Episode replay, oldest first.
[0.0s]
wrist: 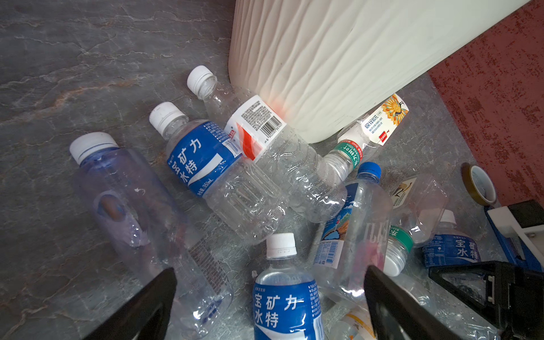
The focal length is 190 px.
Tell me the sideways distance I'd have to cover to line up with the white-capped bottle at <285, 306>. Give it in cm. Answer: Right by 1.4 centimetres
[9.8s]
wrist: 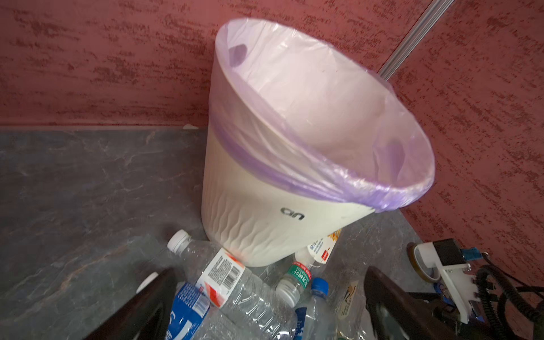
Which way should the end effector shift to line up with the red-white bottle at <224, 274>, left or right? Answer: Left
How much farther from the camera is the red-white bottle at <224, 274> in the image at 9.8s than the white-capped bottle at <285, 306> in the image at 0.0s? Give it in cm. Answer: 12.3 centimetres
